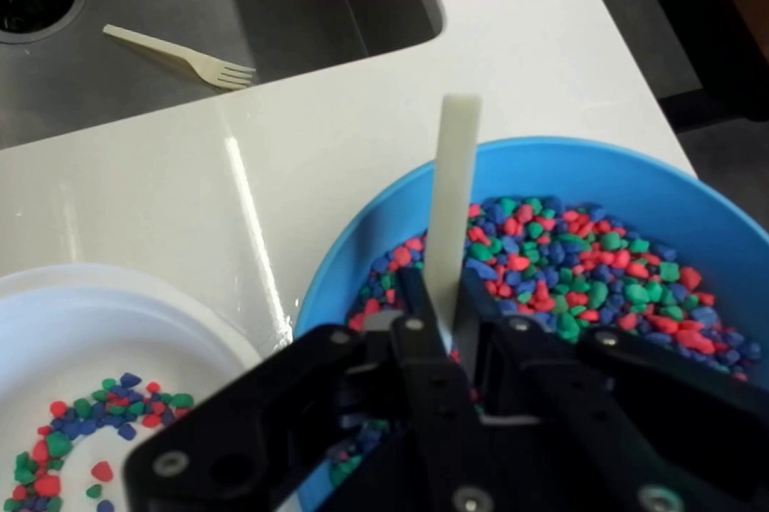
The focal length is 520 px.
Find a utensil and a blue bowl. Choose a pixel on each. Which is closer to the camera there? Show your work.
Utensil: at (453, 184), depth ~ 15.3 cm
Blue bowl: at (593, 161), depth ~ 18.7 cm
Comparison: 15.3 < 18.7
Closer: utensil
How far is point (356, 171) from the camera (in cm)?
25.3
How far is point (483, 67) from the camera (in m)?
0.27
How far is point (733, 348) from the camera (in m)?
0.19
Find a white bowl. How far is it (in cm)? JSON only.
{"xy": [95, 281], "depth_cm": 18.1}
